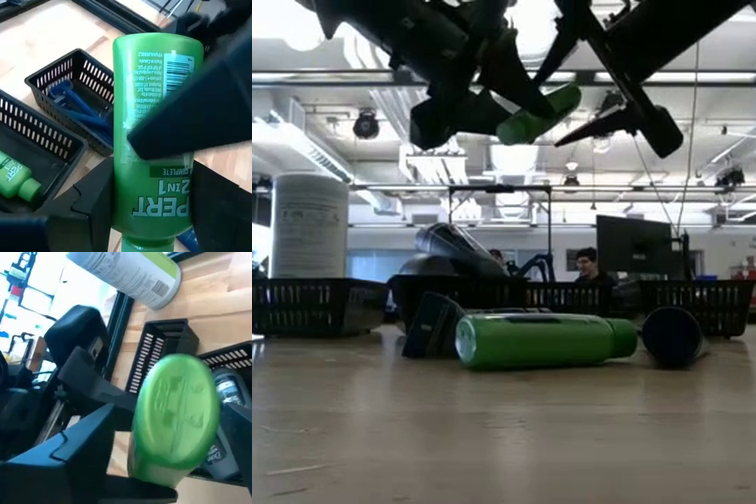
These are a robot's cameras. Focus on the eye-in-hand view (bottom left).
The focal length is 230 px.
The grey bottle at (228, 388) sits 17 centimeters from the gripper's fingertips.
